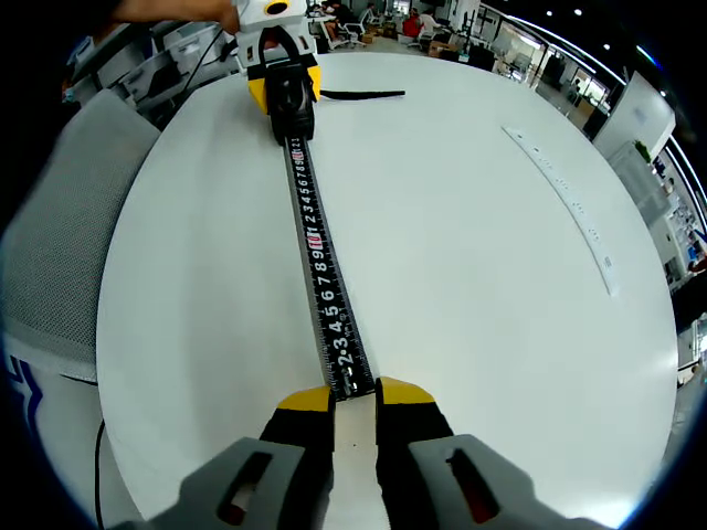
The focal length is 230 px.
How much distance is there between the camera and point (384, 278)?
0.156 metres

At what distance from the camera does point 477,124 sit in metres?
0.259

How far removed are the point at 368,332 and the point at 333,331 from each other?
0.025m

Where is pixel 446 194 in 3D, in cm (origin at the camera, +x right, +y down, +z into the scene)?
(8.1, -7.1, 19.0)

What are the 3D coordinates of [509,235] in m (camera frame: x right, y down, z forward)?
(0.138, -0.035, 0.176)

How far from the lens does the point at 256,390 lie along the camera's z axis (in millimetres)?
122

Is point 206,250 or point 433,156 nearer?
point 206,250

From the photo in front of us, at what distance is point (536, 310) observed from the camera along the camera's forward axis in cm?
14.8

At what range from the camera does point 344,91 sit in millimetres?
278

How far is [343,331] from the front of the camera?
0.415ft

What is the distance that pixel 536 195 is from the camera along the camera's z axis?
20.4 centimetres

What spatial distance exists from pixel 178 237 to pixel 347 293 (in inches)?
6.44

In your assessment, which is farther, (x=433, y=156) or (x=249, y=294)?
(x=433, y=156)

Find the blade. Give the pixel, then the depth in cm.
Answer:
(318,260), 15.0 cm

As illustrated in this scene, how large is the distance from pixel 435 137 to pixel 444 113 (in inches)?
3.40

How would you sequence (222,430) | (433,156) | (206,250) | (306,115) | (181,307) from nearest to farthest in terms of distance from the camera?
(222,430) < (181,307) < (206,250) < (306,115) < (433,156)

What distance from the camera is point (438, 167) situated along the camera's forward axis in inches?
8.08

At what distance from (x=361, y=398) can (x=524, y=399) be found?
0.400ft
